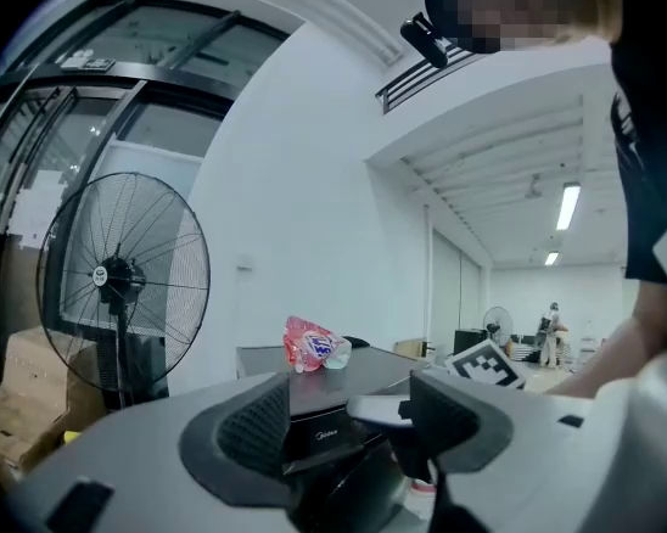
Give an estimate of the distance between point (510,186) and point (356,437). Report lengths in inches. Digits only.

119.1

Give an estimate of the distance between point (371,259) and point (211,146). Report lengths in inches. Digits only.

56.6

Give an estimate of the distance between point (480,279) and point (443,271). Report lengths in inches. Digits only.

104.9

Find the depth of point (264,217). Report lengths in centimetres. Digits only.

109.8

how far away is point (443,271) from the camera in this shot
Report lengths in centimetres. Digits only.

271.3

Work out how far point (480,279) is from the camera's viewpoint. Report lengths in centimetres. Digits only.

415.6

